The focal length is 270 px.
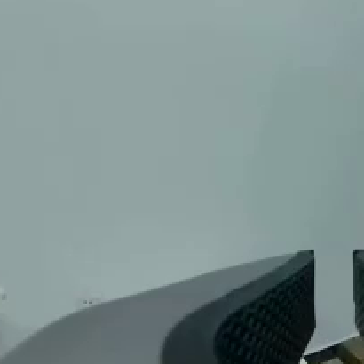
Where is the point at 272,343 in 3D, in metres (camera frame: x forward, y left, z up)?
(0.093, -0.027, -0.061)

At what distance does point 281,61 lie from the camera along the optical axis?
72.7 centimetres

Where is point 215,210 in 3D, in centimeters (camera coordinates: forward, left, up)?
(81.8, -9.4, -8.3)

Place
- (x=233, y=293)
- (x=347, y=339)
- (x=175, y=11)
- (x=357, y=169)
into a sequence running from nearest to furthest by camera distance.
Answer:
(x=233, y=293)
(x=175, y=11)
(x=357, y=169)
(x=347, y=339)

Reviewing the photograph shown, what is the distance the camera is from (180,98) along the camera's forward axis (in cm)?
74.4

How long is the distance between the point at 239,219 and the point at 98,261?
0.41m

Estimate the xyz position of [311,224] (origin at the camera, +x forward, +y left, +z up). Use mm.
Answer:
(851, -417, -161)

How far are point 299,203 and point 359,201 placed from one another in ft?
0.86

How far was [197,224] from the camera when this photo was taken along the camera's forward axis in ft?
2.70

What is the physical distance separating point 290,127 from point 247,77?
0.20 m

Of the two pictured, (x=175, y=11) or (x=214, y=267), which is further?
(x=214, y=267)

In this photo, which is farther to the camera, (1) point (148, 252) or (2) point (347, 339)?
(2) point (347, 339)

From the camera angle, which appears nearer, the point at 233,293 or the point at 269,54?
the point at 233,293

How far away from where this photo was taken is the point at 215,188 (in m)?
0.80

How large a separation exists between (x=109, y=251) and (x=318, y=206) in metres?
0.65

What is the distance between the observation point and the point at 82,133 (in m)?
0.76

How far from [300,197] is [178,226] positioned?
0.39 meters

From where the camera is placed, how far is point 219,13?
69.1 cm

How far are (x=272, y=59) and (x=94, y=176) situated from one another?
1.947 feet

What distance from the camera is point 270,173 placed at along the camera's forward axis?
0.80 meters

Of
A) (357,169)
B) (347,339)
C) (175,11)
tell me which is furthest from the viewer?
(347,339)

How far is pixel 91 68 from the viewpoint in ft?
2.36

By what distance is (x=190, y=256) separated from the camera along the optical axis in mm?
843
